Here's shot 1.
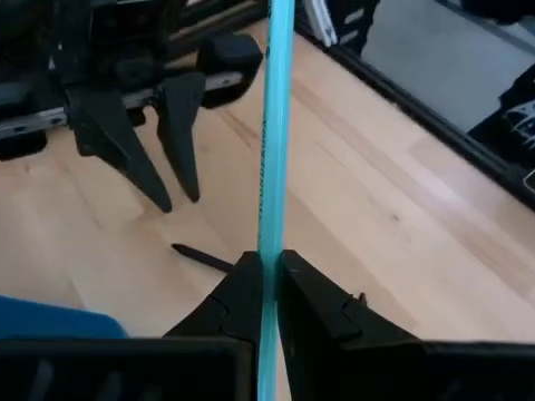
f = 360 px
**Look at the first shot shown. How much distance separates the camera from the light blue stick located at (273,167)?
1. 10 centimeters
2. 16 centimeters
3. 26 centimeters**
1

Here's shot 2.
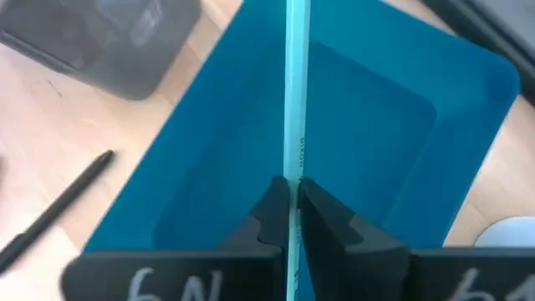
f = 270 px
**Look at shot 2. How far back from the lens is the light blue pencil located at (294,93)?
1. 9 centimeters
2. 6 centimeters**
1

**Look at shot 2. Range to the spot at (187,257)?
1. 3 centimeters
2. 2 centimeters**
1

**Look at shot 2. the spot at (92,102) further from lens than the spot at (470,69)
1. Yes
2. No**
1

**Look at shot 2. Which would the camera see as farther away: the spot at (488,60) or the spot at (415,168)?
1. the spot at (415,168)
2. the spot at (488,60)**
1

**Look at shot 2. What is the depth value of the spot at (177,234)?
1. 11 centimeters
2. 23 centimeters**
2

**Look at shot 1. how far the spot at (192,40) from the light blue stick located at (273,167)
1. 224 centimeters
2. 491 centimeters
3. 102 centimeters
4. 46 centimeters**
4

